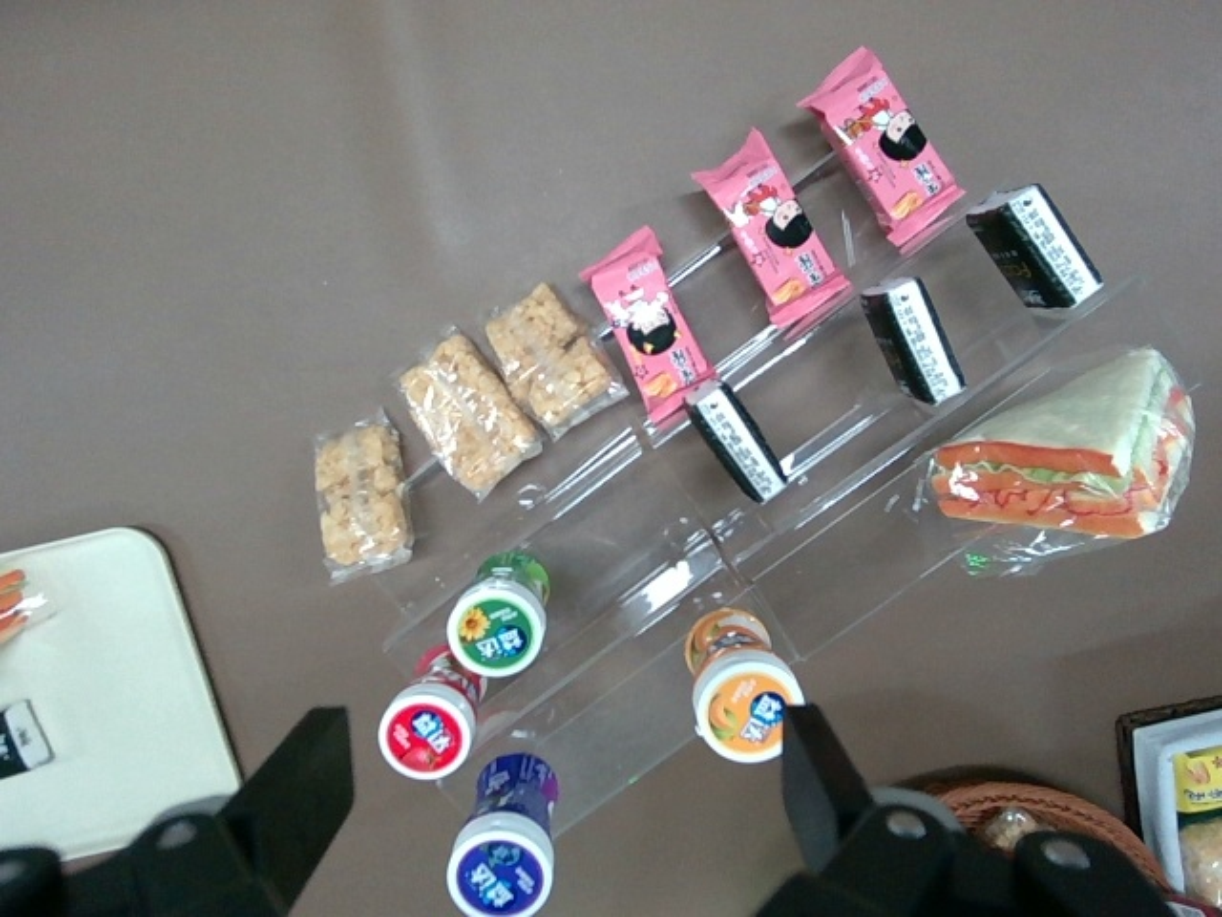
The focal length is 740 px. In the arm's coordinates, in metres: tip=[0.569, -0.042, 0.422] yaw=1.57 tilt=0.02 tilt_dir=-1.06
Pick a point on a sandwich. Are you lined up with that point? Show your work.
Sandwich: at (1093, 457)
Spot straight below the gripper: (619, 452)
Offset right in the image ~ 0.225 m
Offset up in the image ~ 0.024 m
Image right, in the arm's axes = (cos(yaw), sin(yaw)) = (cos(1.57), sin(1.57)) = (0.001, 1.000)
Image up, in the arm's axes = (-sin(yaw), cos(yaw)) = (-1.000, 0.001)
Move = offset right * image right + offset up * image up = 0.225 * (0.001, 1.000) + 0.024 * (-1.000, 0.001) = (-0.024, 0.225) m
Goal = tip + move = (0.569, -0.042) + (-0.024, 0.225) = (0.545, 0.183) m
Distance to move = sqrt((-0.024)**2 + 0.225**2) = 0.226 m
Lined up (within 0.02 m)? 0.226 >= 0.02, so no
